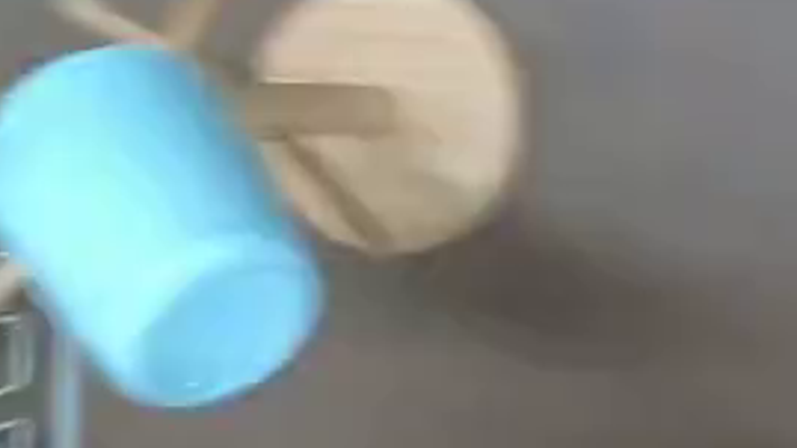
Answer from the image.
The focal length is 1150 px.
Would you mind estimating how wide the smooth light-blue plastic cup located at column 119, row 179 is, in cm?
6.9

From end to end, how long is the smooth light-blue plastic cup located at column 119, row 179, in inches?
4.1

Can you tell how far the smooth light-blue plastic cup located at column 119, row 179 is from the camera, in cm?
29.8

